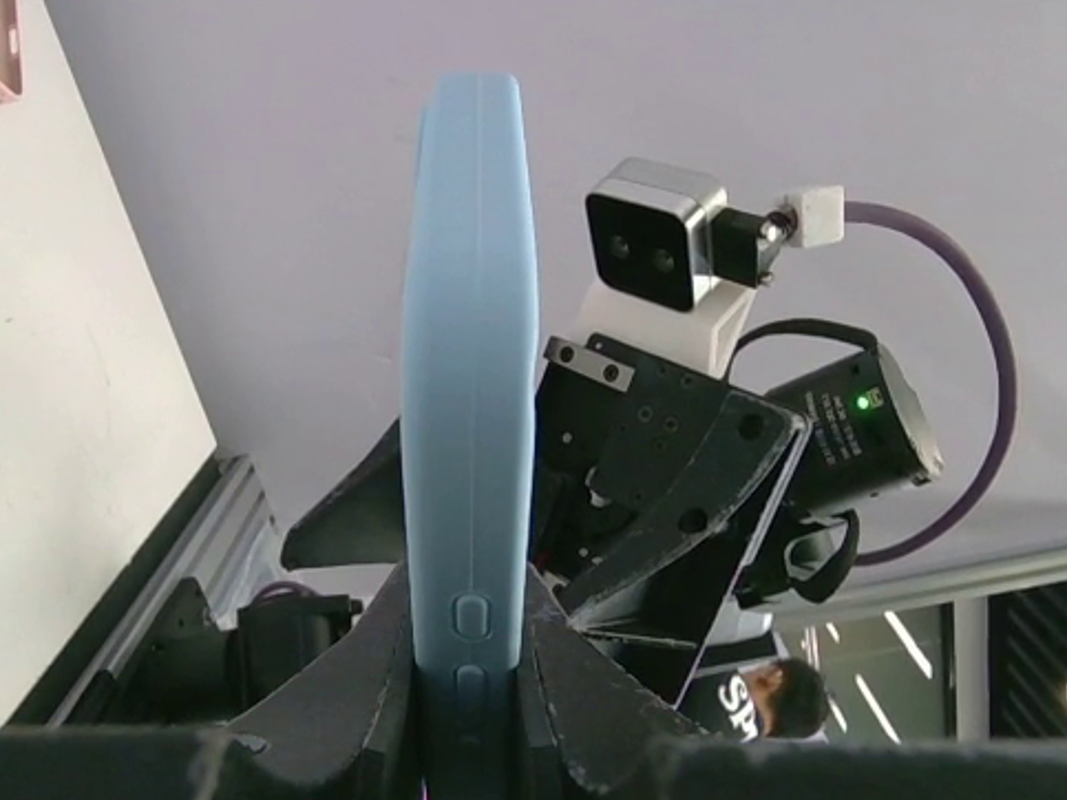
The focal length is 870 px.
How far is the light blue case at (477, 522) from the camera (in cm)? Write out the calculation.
Physical size ≈ 1.3 cm
Endpoints: (404, 521), (528, 524)
Size in pixels = √((528 − 404)² + (524 − 521)²) = 124 px
Distance from the camera = focal length × physical size ÷ size in pixels = 870 × 1.3 ÷ 124 = 9.1 cm
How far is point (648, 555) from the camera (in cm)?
24.4
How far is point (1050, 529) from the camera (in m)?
0.855
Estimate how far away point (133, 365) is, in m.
0.670
